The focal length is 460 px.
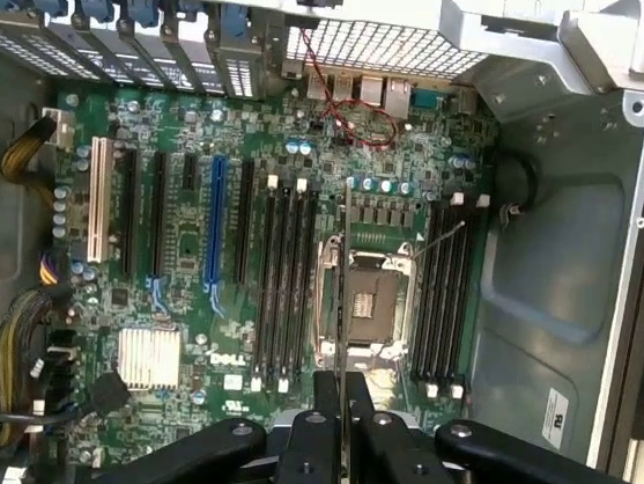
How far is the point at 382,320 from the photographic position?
356mm

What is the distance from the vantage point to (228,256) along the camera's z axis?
0.339m

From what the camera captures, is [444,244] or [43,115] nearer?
[43,115]

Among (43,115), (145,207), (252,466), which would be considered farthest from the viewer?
(145,207)

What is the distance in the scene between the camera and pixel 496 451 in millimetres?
95

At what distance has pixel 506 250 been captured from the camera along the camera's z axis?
0.339m

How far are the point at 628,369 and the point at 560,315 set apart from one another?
49mm

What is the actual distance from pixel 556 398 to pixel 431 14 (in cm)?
21.2

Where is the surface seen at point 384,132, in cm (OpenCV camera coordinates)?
(4.6, -8.1, 34.5)

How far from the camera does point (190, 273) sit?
1.105ft

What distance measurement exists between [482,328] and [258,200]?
19.9cm

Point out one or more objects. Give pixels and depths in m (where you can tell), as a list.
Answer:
- ram (346, 262)
- socket (379, 286): 0.353 m

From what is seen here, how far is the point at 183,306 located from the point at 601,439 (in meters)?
0.271

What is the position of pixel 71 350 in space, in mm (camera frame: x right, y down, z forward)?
(-187, 80, 327)

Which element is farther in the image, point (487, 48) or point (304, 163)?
point (304, 163)

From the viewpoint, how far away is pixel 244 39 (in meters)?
0.221

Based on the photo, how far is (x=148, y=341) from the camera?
33.0 cm

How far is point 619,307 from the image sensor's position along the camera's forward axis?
8.43 inches
